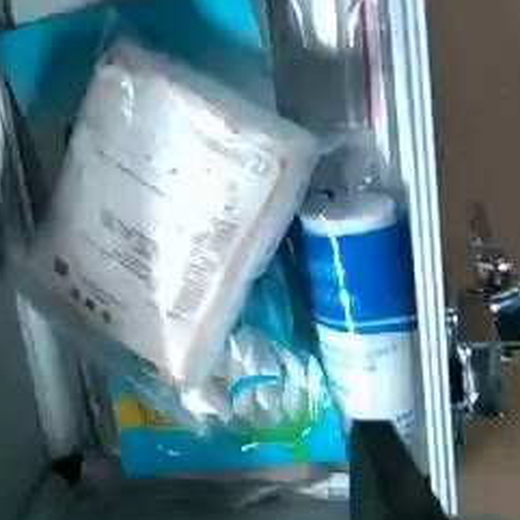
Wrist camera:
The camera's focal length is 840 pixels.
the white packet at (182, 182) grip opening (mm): 75
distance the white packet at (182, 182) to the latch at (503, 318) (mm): 106
